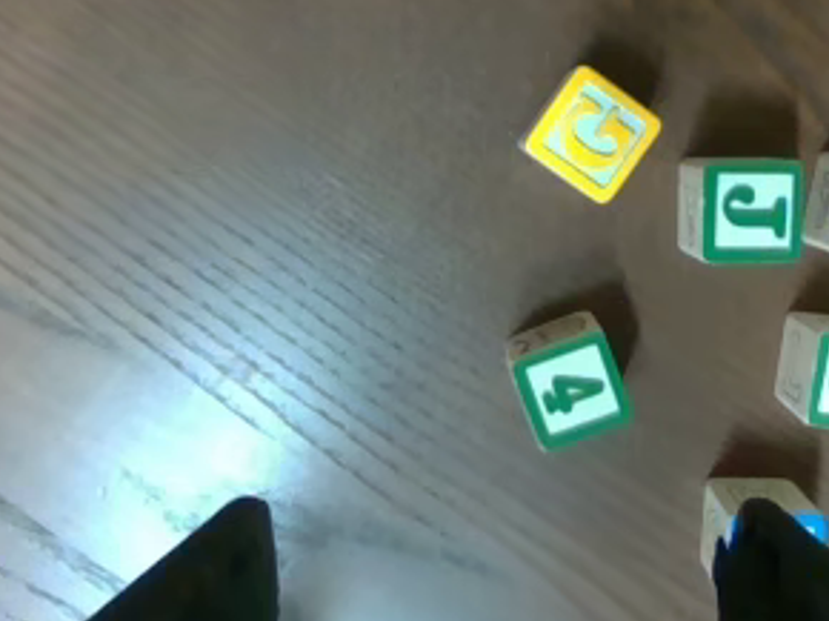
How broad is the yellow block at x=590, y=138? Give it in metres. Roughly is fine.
That'd be about 0.03 metres.
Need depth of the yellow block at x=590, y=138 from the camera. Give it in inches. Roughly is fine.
11 inches from the camera.
